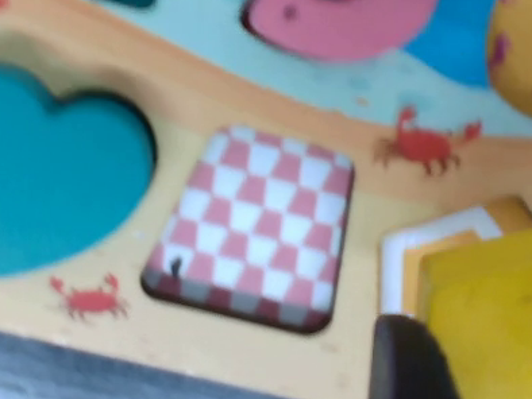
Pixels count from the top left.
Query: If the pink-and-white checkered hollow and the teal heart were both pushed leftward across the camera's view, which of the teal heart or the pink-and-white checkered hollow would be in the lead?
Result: the teal heart
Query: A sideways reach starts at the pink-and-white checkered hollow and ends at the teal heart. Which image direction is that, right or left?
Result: left
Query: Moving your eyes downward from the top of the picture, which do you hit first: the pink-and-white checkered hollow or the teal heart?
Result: the teal heart
